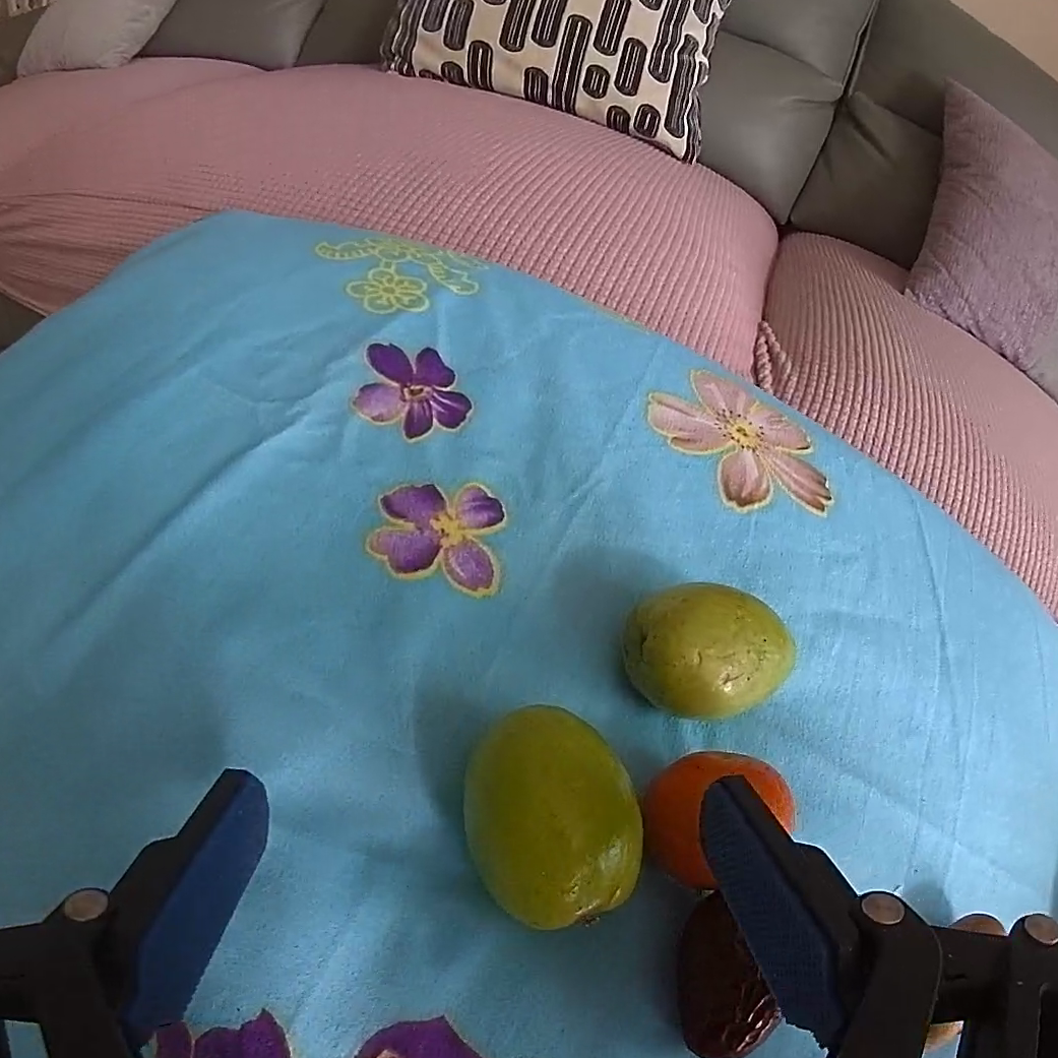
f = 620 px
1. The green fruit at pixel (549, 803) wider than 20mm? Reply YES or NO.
YES
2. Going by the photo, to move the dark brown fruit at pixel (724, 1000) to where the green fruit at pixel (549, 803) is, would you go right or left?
left
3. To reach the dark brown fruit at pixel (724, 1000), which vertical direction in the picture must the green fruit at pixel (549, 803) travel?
down
